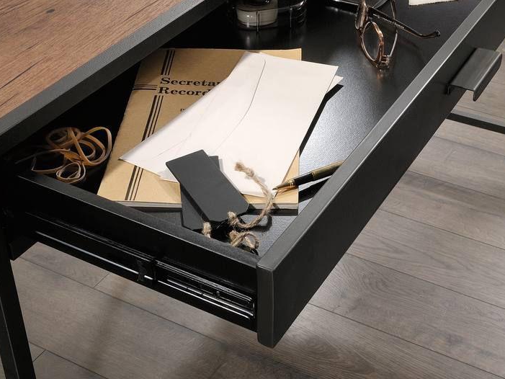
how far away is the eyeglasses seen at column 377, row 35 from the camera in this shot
1.58 metres
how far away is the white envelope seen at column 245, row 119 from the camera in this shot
1.37 metres
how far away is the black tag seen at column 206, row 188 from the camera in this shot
1.25 metres
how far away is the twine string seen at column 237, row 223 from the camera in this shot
1.23 metres
